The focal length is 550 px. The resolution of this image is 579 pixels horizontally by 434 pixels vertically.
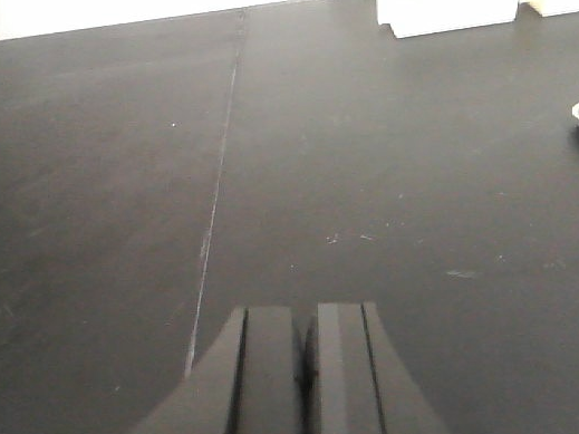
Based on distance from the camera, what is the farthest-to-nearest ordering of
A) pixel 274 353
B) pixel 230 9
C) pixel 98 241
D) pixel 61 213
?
pixel 230 9 > pixel 61 213 > pixel 98 241 > pixel 274 353

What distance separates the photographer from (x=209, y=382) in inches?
3.42

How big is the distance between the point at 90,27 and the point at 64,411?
63.8 cm

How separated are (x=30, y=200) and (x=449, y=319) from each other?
1.044ft

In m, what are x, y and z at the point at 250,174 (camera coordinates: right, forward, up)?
(-0.029, 0.412, 0.032)

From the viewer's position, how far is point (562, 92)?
0.445 meters

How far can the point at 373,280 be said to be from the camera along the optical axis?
30.8cm

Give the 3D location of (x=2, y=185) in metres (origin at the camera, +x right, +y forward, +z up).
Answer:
(-0.228, 0.447, 0.025)

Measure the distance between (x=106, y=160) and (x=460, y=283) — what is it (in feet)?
0.998

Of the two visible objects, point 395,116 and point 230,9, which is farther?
point 230,9

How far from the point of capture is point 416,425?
0.252 feet

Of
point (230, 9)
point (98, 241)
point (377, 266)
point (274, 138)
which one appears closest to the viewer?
point (377, 266)

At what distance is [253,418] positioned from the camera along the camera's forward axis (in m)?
0.083

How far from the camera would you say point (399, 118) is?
0.449 meters

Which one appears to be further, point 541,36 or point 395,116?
point 541,36

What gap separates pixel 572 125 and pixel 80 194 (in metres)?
0.370

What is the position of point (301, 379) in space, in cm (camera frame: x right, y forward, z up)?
(0.2, 9.3, -2.7)

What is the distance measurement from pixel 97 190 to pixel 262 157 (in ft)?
0.418

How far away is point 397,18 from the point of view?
57.7cm

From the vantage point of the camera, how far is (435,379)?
25.4 cm

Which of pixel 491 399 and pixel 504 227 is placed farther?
pixel 504 227

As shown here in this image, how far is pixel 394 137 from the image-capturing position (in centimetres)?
42.5

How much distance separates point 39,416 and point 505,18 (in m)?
0.559
